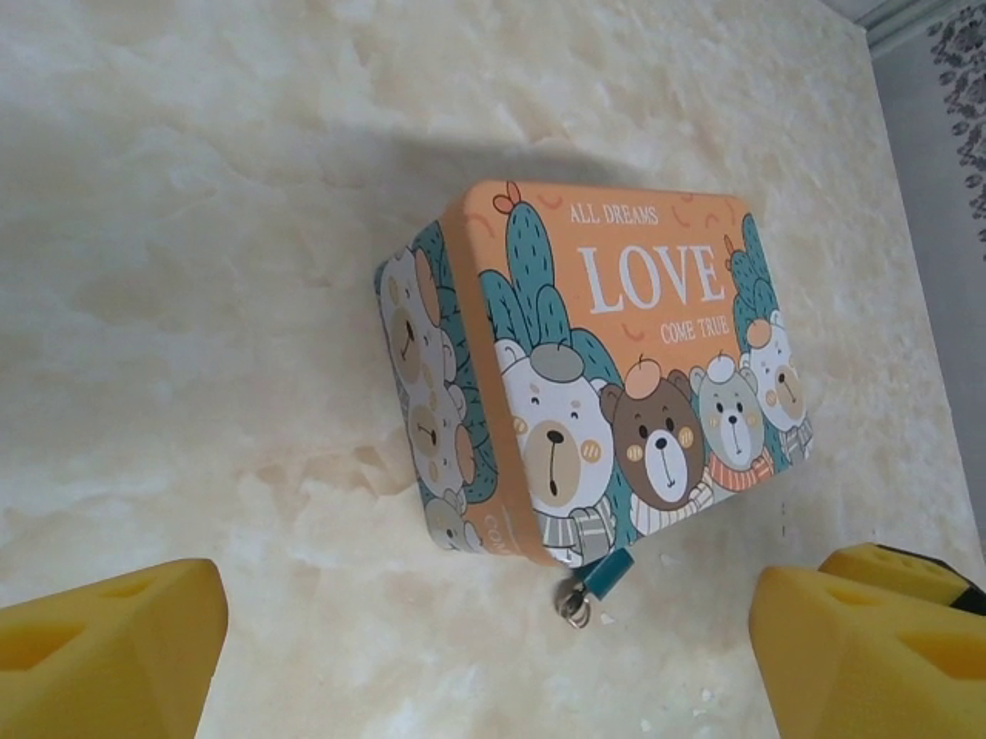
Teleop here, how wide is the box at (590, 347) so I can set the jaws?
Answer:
About 5.0 in across.
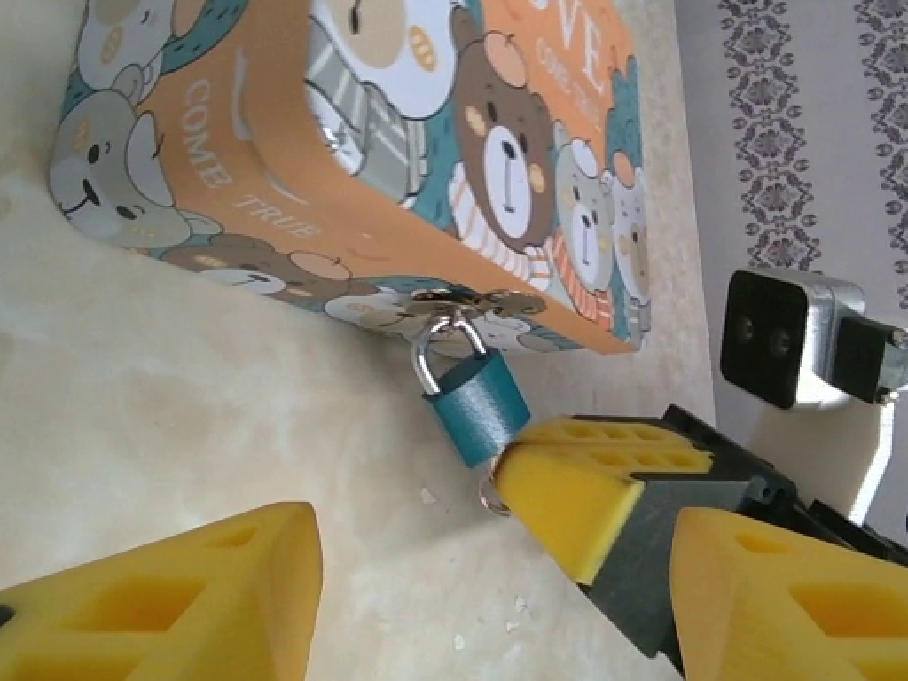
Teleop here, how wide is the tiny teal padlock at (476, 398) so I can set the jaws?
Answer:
About 0.9 in across.
